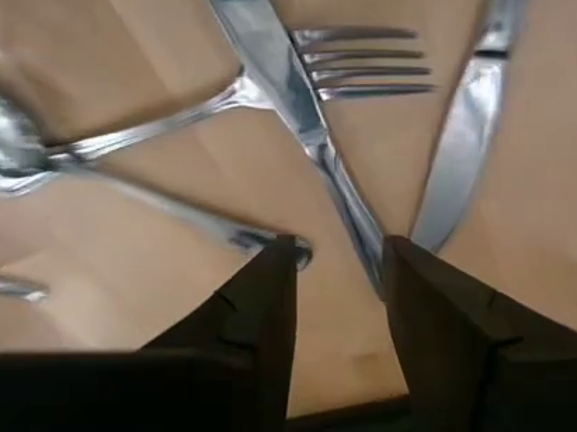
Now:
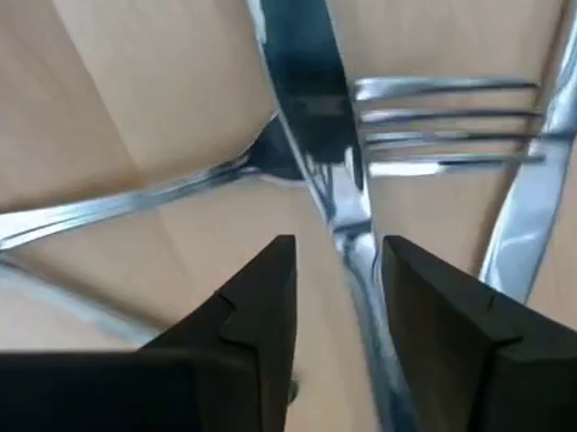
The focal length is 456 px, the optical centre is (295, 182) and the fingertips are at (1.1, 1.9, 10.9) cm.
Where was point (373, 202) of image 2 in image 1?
[328, 120]
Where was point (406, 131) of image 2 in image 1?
[332, 69]
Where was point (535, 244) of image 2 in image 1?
[481, 141]
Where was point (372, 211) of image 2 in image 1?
[328, 126]
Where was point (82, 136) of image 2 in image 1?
[131, 77]
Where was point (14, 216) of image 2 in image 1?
[96, 139]
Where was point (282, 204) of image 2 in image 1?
[270, 122]
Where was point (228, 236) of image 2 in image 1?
[241, 146]
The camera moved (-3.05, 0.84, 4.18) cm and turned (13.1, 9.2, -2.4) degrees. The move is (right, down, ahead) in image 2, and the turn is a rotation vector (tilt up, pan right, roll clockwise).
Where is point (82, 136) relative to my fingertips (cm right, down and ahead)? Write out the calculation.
Same point in image 1: (131, 77)
Lens distortion: small
With the camera's turn undone = (131, 77) rotated by (-13.1, -9.2, 2.4) degrees = (51, 171)
Parallax in y = 171 - 136 = 35 px
Pixels from centre = 171 - 182 = -11 px
Depth = (focal length × move down - pixels from centre × move ahead) / parallax = (456 × 0.84 - (-11) × 4.18) / 35 = (383.04 - (-45.98)) / 35 = 429.02 / 35 = 12.3 cm
Right of the camera = (x - centre x) × depth / focal length = (82 - 295) × 12.3 / 456 = -5.7 cm
Down from the camera = (y - centre y) × depth / focal length = (136 - 182) × 12.3 / 456 = -1.2 cm
From the fingertips = (right, down, depth) - fingertips = (-5.7, -1.2, 12.3) - (1.1, 1.9, 10.9) = (-6.8, -3.1, 1.4) cm
Would the fingertips close on that exact spot? no
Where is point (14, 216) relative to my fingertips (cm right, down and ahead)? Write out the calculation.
Same point in image 1: (96, 139)
Lens distortion: small, but there's too little parallax to triangulate reliably
Depth by eye ≈ 13.1 cm
Right of the camera = (x - centre x) × depth / focal length = (14 - 295) × 13.1 / 456 = -8.1 cm
Down from the camera = (y - centre y) × depth / focal length = (216 - 182) × 13.1 / 456 = 1.0 cm
From the fingertips = (right, down, depth) - fingertips = (-8.1, 1.0, 13.1) - (1.1, 1.9, 10.9) = (-9.2, -0.9, 2.2) cm
Would the fingertips close on that exact spot? no
